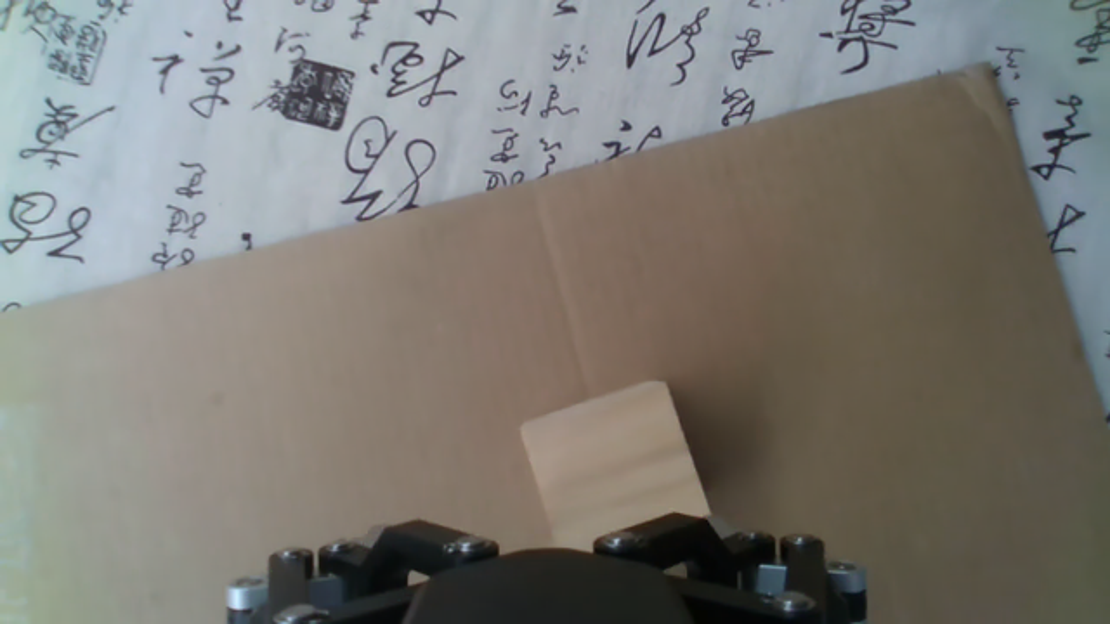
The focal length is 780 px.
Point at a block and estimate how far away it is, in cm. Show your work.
Location: (616, 460)
Endpoints: (538, 489), (688, 445)
Size in pixels = sqrt((688 - 538)**2 + (489 - 445)**2) = 156 px
Real size ~ 6.4 cm
Distance = focal length * real size / size in pixels = 780 * 6.4 / 156 = 32.0 cm
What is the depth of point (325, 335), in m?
0.37
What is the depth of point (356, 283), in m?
0.37
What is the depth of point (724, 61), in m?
0.38
